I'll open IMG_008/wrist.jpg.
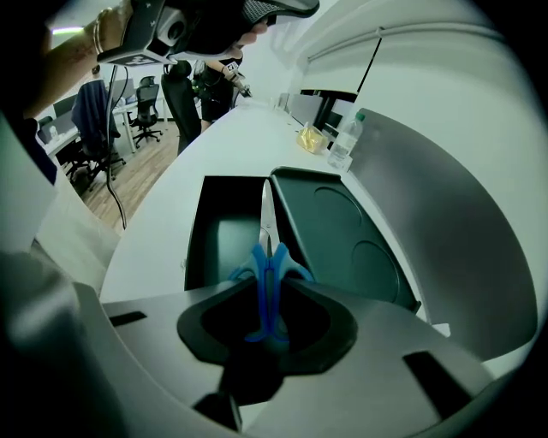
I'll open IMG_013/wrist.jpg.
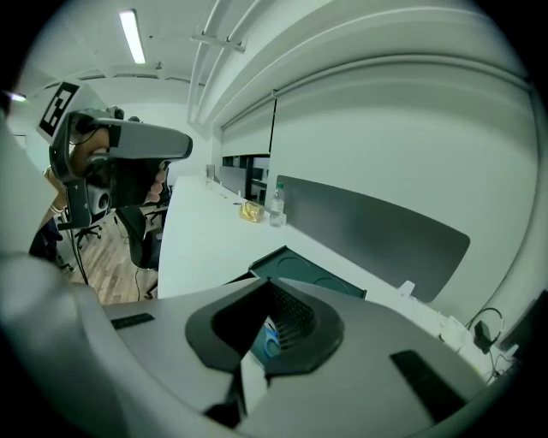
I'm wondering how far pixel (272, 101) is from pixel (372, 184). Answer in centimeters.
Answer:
Approximately 121.6 cm.
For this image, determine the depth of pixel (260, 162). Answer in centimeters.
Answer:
Approximately 195.0 cm.
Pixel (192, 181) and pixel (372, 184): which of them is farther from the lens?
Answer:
Pixel (192, 181).
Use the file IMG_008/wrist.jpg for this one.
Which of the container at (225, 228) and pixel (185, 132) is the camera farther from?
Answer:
Pixel (185, 132).
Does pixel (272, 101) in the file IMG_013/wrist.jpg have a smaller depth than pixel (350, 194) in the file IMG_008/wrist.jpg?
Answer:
No.
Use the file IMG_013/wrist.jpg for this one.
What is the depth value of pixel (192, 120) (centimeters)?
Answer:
Approximately 231.0 cm.
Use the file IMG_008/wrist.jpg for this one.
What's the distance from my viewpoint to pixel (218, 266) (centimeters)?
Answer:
Approximately 15.2 cm.
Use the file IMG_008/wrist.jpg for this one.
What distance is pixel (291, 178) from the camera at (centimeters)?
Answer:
Approximately 19.2 cm.
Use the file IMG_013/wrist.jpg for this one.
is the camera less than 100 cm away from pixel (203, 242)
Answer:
Yes.
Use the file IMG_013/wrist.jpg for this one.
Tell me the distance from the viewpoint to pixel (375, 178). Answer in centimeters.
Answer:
Approximately 53.3 cm.
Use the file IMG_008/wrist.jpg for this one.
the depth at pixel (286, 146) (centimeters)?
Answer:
Approximately 49.2 cm.
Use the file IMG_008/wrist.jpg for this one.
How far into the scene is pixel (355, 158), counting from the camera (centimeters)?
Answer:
Approximately 44.5 cm.
